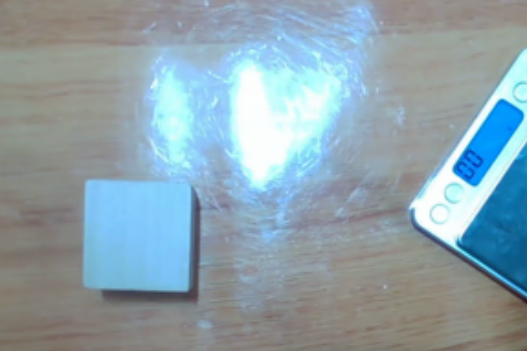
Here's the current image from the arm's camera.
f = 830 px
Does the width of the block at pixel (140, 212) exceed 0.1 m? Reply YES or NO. NO
